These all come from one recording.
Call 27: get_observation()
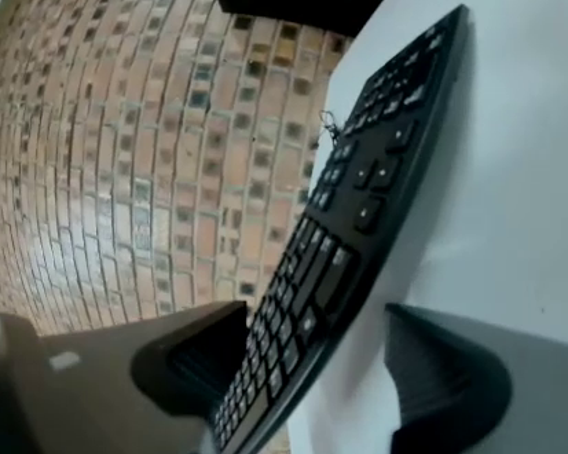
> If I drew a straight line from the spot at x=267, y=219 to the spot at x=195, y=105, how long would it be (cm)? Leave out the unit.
32.6
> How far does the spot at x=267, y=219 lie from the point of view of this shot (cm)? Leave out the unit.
51.8
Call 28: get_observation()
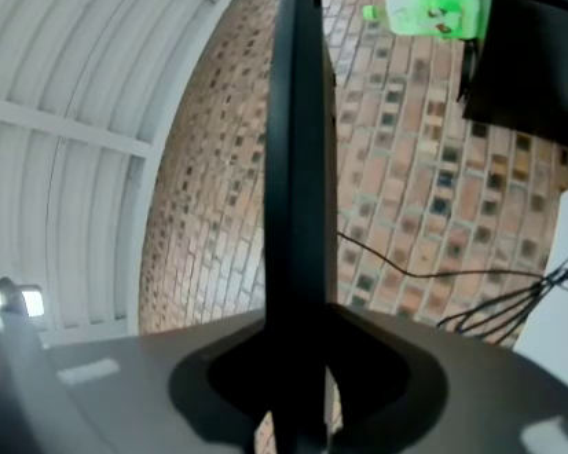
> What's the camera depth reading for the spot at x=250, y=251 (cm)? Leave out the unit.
72.0
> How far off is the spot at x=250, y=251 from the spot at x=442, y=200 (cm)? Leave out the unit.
59.6
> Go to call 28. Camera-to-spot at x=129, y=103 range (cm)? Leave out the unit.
121.9
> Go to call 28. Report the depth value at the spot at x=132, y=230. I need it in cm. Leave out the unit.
136.4
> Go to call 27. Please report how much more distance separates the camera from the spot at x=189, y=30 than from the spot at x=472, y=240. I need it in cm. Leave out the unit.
30.3
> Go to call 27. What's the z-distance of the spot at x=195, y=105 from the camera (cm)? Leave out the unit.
43.0
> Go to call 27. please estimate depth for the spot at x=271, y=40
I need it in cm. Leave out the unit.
38.9
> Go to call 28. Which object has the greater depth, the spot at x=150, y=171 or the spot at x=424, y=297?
spot at x=150, y=171
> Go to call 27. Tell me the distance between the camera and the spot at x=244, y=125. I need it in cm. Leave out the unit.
45.0
